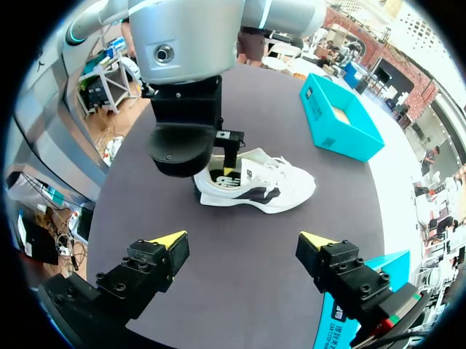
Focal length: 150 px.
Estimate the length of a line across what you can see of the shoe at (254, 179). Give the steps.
Real span ≈ 12.2 cm
Opposite edges: (251, 204), (259, 148)
Span in the image = √((259 - 251)² + (204 - 148)²) = 57 px
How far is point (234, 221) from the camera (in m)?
0.336
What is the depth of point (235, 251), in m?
0.306
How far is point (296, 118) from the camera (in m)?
0.547
